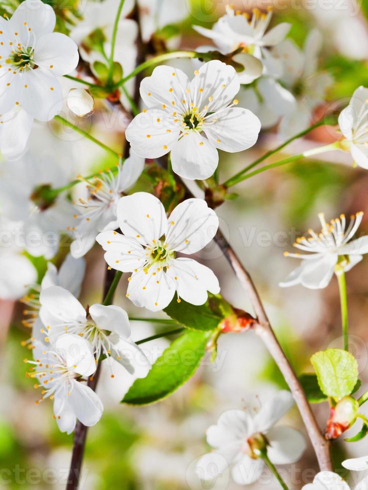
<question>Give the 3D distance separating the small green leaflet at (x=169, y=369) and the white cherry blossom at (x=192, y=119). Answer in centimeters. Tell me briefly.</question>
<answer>Straight-line distance, the small green leaflet at (x=169, y=369) to the white cherry blossom at (x=192, y=119): 5.5 centimetres.</answer>
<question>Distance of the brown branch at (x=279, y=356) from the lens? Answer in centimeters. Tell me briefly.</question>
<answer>The brown branch at (x=279, y=356) sits 15.8 centimetres from the camera.</answer>
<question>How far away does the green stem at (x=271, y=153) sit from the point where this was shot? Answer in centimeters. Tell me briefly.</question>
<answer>The distance between the lens and the green stem at (x=271, y=153) is 16.6 centimetres.</answer>
